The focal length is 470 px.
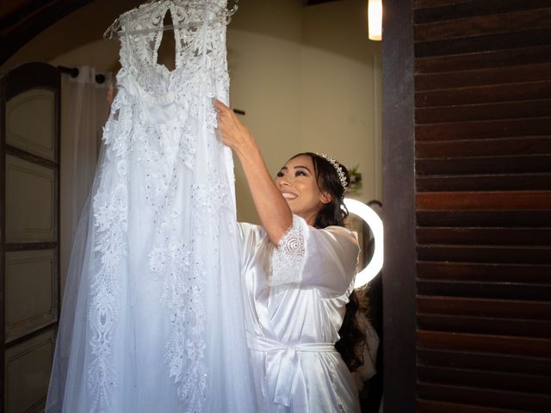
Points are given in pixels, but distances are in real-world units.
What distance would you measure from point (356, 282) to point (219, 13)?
1.73 meters

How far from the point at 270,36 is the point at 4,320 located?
2.80m

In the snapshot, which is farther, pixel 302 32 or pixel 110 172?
pixel 302 32

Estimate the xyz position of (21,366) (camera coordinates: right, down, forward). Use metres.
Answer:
(-1.32, 0.83, 2.45)

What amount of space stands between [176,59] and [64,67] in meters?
1.75

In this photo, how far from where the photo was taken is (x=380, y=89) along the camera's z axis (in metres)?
3.81

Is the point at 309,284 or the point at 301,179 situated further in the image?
the point at 301,179

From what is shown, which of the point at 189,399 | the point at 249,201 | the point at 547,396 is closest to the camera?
the point at 547,396

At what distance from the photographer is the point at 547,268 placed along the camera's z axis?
1092 mm

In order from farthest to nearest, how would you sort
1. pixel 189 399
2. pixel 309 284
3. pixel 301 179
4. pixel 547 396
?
pixel 301 179
pixel 309 284
pixel 189 399
pixel 547 396

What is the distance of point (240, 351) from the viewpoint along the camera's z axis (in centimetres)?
133

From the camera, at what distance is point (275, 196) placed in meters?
1.43

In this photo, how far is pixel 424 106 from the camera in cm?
120

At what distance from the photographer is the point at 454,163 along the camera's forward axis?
117 cm

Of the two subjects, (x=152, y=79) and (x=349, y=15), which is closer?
(x=152, y=79)

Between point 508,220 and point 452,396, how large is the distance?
0.45 m

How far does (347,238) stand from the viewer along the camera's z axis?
1.73 metres

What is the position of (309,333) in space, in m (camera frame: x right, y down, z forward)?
(0.13, 0.47, 1.76)

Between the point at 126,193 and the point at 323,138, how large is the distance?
280 centimetres

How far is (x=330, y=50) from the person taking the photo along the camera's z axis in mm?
4020

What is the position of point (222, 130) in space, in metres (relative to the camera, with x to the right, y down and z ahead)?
(-0.16, -0.22, 1.39)

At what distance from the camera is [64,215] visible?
286 cm

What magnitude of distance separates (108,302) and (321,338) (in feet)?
2.66
